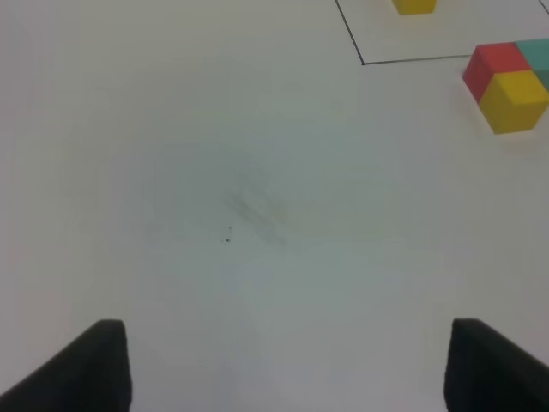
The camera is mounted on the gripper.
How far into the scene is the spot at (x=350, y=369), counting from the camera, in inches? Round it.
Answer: It's about 14 in away.
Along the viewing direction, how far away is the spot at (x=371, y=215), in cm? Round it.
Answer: Maybe 42 cm.
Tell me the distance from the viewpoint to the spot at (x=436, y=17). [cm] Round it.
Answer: Maybe 57 cm.
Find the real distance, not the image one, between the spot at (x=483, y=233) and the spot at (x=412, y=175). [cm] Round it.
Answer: roughly 7 cm
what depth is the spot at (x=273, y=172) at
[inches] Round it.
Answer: 17 in.
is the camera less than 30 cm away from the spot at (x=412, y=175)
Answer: no
